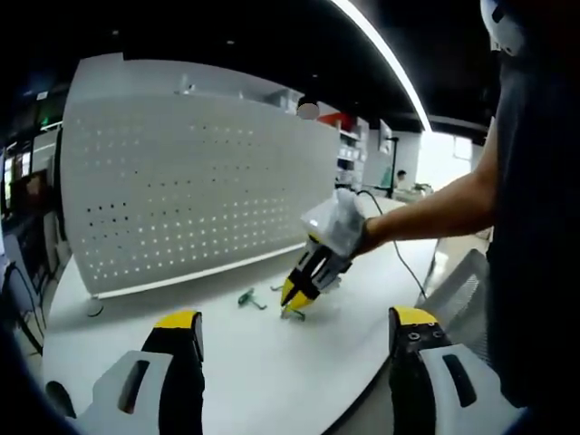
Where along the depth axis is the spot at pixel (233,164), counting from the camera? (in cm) The photo places the spot at pixel (233,164) at a depth of 36.8 cm.
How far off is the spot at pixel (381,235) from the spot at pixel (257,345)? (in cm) Straight-line distance, the spot at pixel (257,345) to the spot at pixel (381,235): 25.5 cm.
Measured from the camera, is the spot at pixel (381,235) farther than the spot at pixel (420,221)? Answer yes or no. yes
